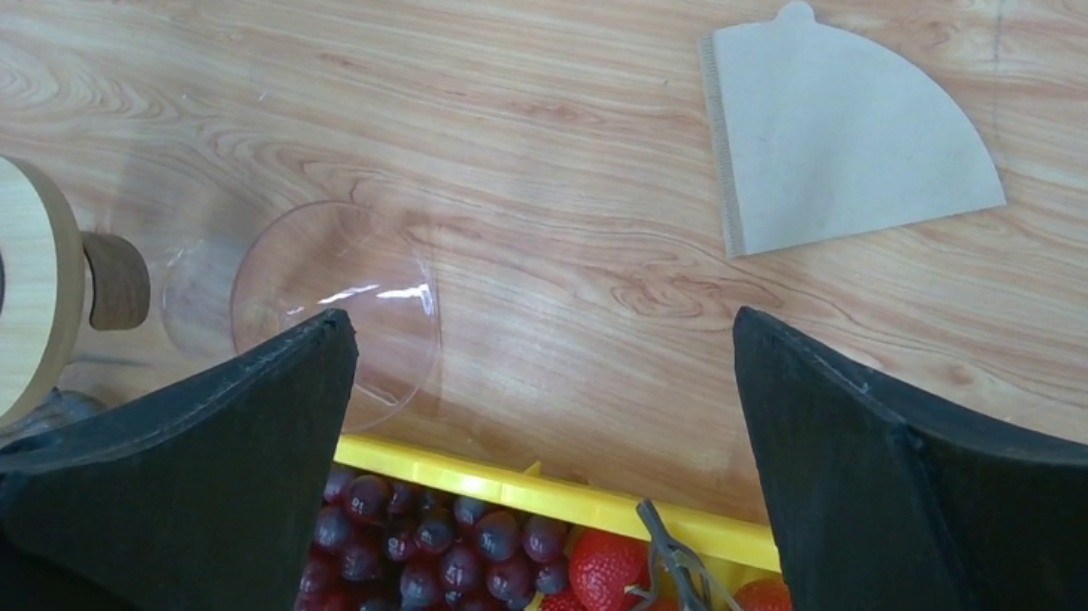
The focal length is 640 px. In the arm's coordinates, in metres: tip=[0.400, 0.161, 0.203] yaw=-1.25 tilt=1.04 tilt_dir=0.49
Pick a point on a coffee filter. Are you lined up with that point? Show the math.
Coffee filter: at (844, 142)
Where the gripper would land if lowered straight down: (638, 332)
Error right in the picture: about 0.100 m
Error up in the picture: about 0.086 m
Picture right, in the arm's axes = (cos(yaw), sin(yaw)) = (cos(-1.25), sin(-1.25)) = (0.315, -0.949)
Picture up, in the arm's axes = (-sin(yaw), cos(yaw)) = (0.949, 0.315)
Move = error right * picture right + error up * picture up = 0.100 * (0.315, -0.949) + 0.086 * (0.949, 0.315) = (0.113, -0.068) m
New position = tip + move = (0.400, 0.161) + (0.113, -0.068) = (0.513, 0.093) m
Distance to move = sqrt(0.113^2 + (-0.068)^2) = 0.132 m
Lined up (within 0.02 m)? 0.132 >= 0.02, so no
